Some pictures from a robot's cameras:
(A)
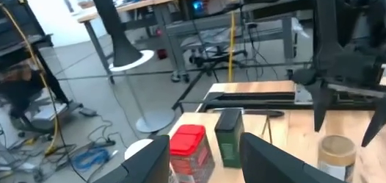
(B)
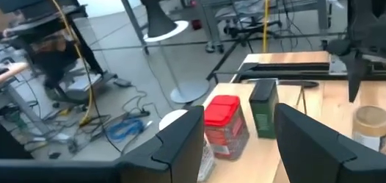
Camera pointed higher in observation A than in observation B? yes
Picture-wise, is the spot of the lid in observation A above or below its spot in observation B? below
